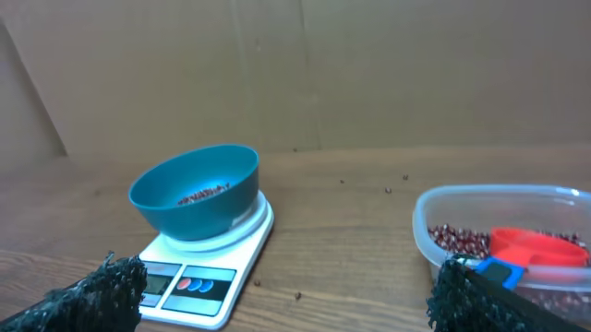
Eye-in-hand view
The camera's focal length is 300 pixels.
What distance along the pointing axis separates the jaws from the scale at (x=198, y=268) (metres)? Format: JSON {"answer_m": 0.191}
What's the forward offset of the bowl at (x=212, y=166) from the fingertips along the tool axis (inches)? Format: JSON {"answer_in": 13.9}
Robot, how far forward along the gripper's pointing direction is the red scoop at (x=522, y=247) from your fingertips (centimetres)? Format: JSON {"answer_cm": 11.5}
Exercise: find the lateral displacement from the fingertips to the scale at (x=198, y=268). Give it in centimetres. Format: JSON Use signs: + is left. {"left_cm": 11.1}
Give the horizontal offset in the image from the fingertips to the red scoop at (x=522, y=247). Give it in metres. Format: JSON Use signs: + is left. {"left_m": -0.179}
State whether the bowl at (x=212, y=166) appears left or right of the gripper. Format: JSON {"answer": "left"}
